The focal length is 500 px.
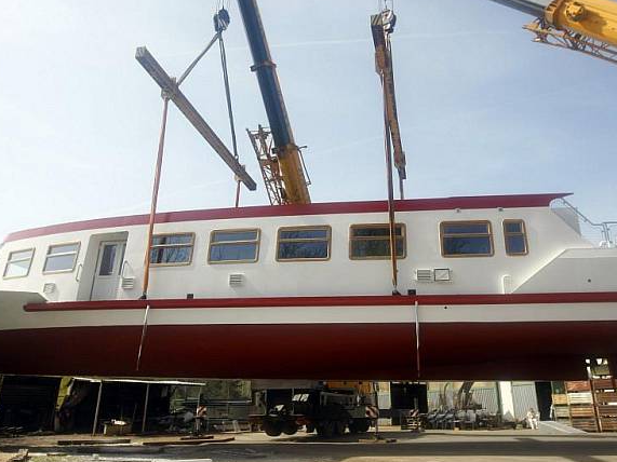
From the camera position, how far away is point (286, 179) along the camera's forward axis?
49.1 ft

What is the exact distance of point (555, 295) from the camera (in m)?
10.3

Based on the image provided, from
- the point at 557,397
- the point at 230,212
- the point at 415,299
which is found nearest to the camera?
the point at 415,299

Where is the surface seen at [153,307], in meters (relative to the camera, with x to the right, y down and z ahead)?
(-3.54, 1.74, 11.75)

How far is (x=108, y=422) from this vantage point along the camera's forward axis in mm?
18342

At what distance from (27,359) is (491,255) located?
11.7 meters

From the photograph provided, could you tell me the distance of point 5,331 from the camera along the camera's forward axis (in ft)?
42.3

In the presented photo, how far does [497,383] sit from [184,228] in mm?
21417

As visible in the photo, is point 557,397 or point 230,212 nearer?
point 230,212

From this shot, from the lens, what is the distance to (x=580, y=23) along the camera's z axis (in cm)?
1372

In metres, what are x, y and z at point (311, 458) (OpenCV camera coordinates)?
(0.08, 4.50, 10.10)

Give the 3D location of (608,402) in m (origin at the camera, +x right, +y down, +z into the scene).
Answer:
(10.60, 6.03, 17.36)

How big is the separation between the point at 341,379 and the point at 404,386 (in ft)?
8.65

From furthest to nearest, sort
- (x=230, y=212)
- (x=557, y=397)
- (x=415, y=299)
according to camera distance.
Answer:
1. (x=557, y=397)
2. (x=230, y=212)
3. (x=415, y=299)

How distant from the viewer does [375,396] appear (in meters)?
22.0

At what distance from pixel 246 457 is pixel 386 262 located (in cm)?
507

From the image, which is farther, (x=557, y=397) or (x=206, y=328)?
(x=557, y=397)

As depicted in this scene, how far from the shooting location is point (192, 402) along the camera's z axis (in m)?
26.8

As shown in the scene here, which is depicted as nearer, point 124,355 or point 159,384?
point 124,355

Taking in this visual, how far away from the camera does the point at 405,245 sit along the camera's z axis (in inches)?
457

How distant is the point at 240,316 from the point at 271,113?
5.65 meters

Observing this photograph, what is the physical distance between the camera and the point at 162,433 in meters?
18.8

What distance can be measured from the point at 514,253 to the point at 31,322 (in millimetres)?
11699
